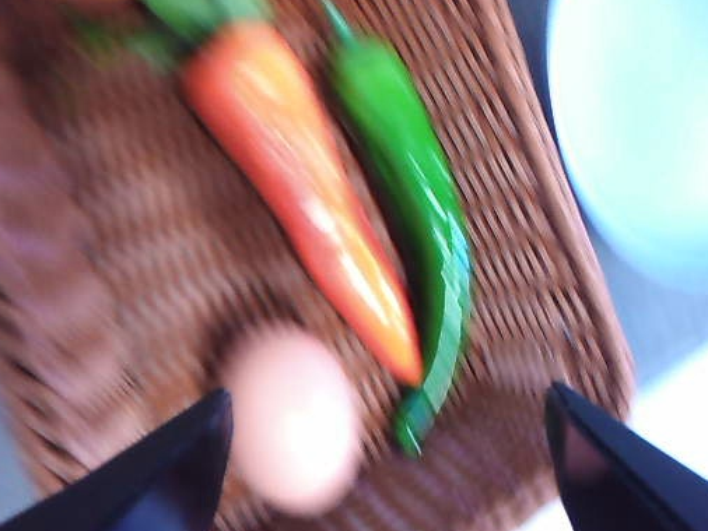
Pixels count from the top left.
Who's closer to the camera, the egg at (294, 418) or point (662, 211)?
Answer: The egg at (294, 418)
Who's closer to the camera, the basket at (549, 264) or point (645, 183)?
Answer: The basket at (549, 264)
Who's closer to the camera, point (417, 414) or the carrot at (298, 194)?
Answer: The carrot at (298, 194)
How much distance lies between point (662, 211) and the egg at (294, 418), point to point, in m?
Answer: About 0.25m
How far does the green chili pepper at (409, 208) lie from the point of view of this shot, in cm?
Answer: About 25cm
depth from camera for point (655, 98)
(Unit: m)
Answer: About 0.36m
